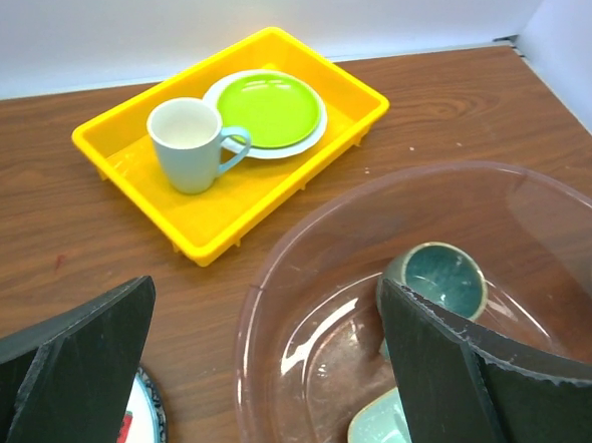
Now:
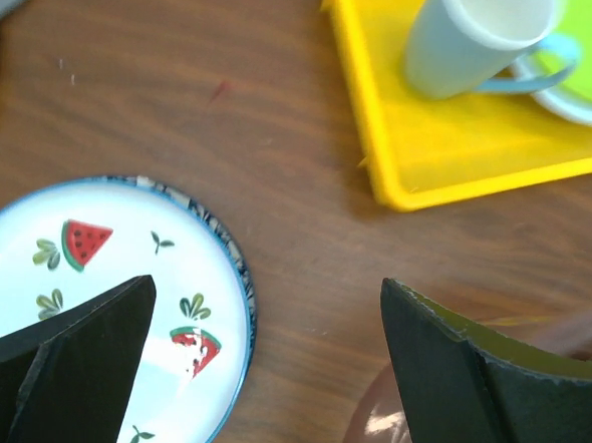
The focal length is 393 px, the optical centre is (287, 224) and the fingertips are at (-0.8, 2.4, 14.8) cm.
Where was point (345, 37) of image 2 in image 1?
[120, 188]
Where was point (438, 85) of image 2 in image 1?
[198, 182]
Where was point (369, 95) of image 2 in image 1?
[150, 211]
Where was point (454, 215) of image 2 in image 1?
[255, 247]
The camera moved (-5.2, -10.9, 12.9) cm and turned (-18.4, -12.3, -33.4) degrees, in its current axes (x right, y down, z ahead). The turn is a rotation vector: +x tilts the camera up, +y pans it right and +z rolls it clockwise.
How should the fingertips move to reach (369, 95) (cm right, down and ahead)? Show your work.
Same point in image 1: (150, 211)
Lens distortion: small
Without the rotation = (150, 211) rotated by (18.4, 12.3, 33.4) degrees = (295, 34)
Disparity in x = 295 - 369 = -74 px
Pixels from centre = 295 - 287 = 8 px
Depth = (focal length * move right - pixels from centre * move ahead) / disparity = (393 * (-5.2) - 8 * 12.9) / (-74) = (-2043.6 - 103.2) / (-74) = -2146.8 / (-74) = 29.0 cm
Right of the camera = (x - centre x) * depth / focal length = (369 - 287) * 29.0 / 393 = 6.1 cm
Down from the camera = (y - centre y) * depth / focal length = (95 - 224) * 29.0 / 393 = -9.5 cm
From the fingertips = (right, down, depth) - fingertips = (6.1, -9.5, 29.0) - (-0.8, 2.4, 14.8) = (6.9, -11.9, 14.2) cm
Would the fingertips close on that exact spot? no
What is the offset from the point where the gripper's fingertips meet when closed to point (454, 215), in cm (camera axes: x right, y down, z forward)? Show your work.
Same point in image 1: (255, 247)
Lens distortion: small
Without the rotation = (255, 247) rotated by (18.4, 12.3, 33.4) degrees = (366, 127)
Disparity in x = 366 - 454 = -88 px
Pixels from centre = 366 - 287 = 79 px
Depth = (focal length * move right - pixels from centre * move ahead) / disparity = (393 * (-5.2) - 79 * 12.9) / (-88) = (-2043.6 - 1019.1) / (-88) = -3062.7 / (-88) = 34.8 cm
Right of the camera = (x - centre x) * depth / focal length = (454 - 287) * 34.8 / 393 = 14.8 cm
Down from the camera = (y - centre y) * depth / focal length = (215 - 224) * 34.8 / 393 = -0.8 cm
From the fingertips = (right, down, depth) - fingertips = (14.8, -0.8, 34.8) - (-0.8, 2.4, 14.8) = (15.6, -3.2, 20.0) cm
Would the fingertips close on that exact spot? no
